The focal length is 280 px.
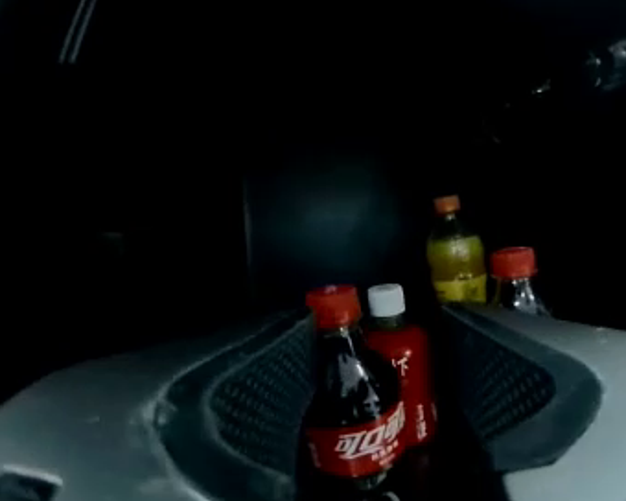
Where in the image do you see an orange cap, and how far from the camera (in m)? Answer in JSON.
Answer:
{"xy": [448, 203], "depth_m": 0.258}

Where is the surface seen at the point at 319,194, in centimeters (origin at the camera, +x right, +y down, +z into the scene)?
(0.6, -6.3, 31.6)

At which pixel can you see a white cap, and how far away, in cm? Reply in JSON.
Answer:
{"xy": [387, 301], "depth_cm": 21.9}

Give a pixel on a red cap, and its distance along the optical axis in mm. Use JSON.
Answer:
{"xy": [512, 260], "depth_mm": 147}

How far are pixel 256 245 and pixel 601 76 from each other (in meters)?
0.349

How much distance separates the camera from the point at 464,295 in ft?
0.810

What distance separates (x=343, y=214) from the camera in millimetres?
318

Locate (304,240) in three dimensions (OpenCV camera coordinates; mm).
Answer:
(-10, -11, 321)

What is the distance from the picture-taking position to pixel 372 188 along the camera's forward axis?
1.029ft

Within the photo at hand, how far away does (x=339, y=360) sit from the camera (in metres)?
0.152

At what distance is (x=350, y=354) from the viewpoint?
151mm

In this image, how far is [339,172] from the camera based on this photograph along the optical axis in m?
0.312

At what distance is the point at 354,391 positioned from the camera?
14.6 cm

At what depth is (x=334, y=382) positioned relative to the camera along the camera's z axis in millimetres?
149

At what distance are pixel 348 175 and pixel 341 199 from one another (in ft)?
0.097
